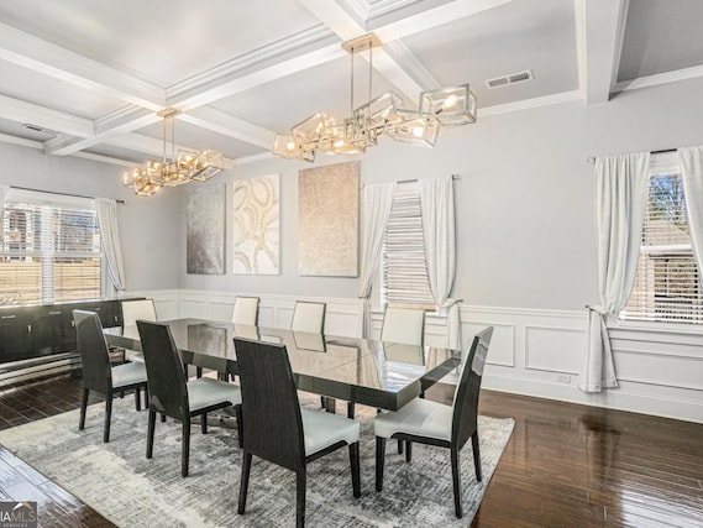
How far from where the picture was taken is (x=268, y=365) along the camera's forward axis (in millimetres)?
2072

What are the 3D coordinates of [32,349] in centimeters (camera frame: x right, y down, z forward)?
(-364, 97, 484)

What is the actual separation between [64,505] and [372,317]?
134 inches

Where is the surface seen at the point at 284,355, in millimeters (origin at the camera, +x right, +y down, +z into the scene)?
(-317, 435, 2007)

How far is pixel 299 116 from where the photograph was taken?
4.71 m

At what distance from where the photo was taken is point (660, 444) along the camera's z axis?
313 centimetres

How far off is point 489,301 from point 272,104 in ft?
9.96

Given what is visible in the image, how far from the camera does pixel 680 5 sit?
103 inches

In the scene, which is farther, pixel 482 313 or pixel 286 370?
pixel 482 313

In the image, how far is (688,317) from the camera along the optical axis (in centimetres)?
362

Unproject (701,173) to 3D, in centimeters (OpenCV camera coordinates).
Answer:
(286, -74, 344)

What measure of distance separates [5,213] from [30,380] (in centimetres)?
204

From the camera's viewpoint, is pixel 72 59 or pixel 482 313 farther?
pixel 482 313

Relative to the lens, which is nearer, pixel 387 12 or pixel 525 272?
pixel 387 12

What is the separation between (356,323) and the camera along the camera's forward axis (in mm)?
5230

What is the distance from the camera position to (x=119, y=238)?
6254 millimetres

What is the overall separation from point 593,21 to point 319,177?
11.7 feet

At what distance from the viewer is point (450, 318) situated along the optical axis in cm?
455

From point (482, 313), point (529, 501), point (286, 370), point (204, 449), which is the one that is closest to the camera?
point (286, 370)

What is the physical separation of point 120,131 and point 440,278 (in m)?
3.83

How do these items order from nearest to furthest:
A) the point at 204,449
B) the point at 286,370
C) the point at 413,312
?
the point at 286,370 → the point at 204,449 → the point at 413,312

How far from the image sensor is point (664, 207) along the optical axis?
3693mm

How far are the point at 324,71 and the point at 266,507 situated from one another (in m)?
3.18
